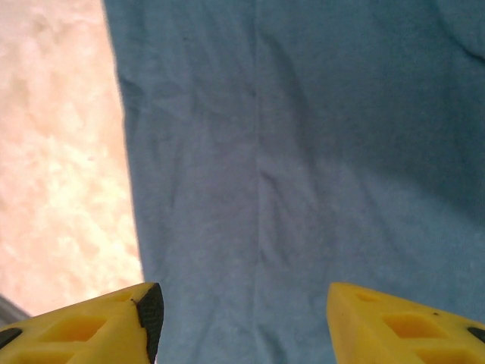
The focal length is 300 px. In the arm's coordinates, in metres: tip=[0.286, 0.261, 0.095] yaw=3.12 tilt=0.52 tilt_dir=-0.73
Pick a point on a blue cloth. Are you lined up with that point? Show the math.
Blue cloth: pixel (305, 134)
Where the gripper would land: (301, 230)
Gap right in the picture ≈ 0.001 m
Gap up in the picture ≈ 0.053 m
Picture right, in the arm's axes = (cos(yaw), sin(yaw)) = (cos(3.12), sin(3.12)) = (-1.000, 0.022)
Picture up, in the arm's axes = (-sin(yaw), cos(yaw)) = (-0.022, -1.000)
Move = gap right × picture right + gap up × picture up = 0.001 × (-1.000, 0.022) + 0.053 × (-0.022, -1.000) = (-0.002, -0.053) m
Goal = tip + move = (0.286, 0.261) + (-0.002, -0.053) = (0.284, 0.208) m
Distance to move = √((-0.002)² + (-0.053)²) = 0.053 m
Lined up (within 0.02 m)? 0.053 ≥ 0.02, so no
